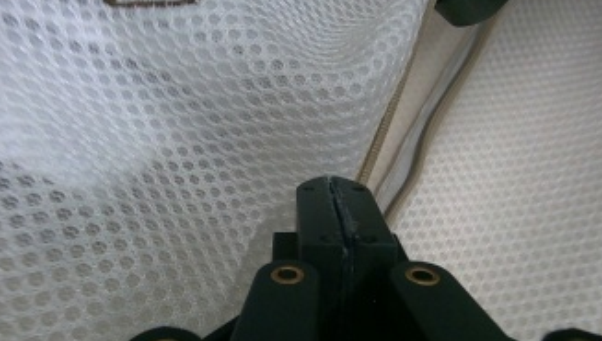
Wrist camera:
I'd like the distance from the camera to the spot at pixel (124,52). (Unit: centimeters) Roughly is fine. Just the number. 12
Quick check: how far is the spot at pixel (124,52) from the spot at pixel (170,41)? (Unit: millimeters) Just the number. 15
